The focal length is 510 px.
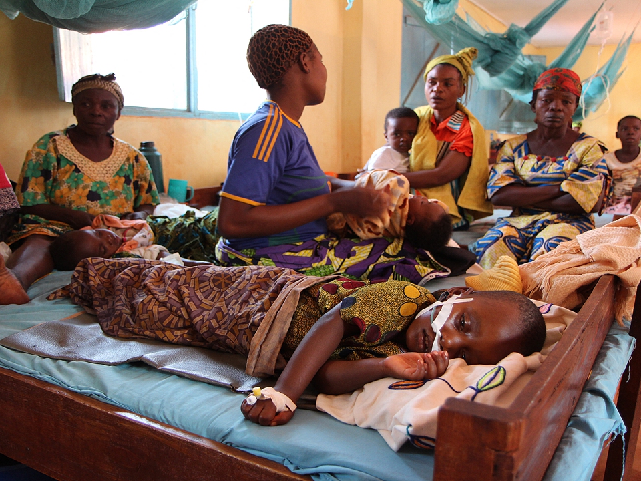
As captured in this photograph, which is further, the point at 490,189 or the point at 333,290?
the point at 490,189

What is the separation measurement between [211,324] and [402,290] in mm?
547

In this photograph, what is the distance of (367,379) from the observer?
44.2 inches

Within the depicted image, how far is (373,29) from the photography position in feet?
17.2

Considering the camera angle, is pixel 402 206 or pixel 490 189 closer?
pixel 402 206

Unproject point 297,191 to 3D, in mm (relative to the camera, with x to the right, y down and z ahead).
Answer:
(-83, -178, 1844)

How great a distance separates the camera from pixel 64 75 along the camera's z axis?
102 inches

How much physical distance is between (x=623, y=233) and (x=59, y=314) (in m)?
1.86

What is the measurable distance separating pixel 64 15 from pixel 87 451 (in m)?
1.65

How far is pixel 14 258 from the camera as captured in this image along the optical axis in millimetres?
2099

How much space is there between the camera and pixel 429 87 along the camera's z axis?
2962 mm

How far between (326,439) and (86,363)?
766mm

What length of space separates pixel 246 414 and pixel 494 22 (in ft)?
29.0

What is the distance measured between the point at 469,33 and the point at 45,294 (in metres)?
3.67

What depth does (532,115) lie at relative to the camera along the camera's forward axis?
26.7ft

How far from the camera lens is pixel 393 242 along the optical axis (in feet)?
6.87

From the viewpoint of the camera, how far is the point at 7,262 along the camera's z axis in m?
2.10

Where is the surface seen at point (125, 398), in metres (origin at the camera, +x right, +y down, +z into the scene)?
(-0.46, 0.37, 1.21)

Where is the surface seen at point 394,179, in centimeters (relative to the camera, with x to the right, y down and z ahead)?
(30, -24, 203)

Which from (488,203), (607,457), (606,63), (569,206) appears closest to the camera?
(607,457)

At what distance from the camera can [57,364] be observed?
1394 millimetres

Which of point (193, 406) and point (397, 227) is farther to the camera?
point (397, 227)

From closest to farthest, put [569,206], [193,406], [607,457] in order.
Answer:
[193,406] < [607,457] < [569,206]
